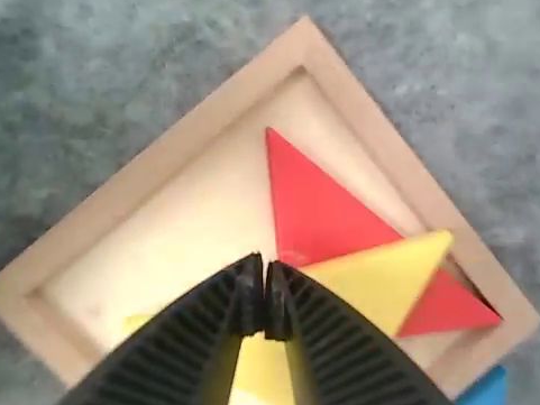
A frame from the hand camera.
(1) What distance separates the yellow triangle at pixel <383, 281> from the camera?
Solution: 146 millimeters
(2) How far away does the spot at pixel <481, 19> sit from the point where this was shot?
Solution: 155 millimeters
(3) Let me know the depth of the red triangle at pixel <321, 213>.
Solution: 153 millimeters
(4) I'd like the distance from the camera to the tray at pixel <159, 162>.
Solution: 145 millimeters
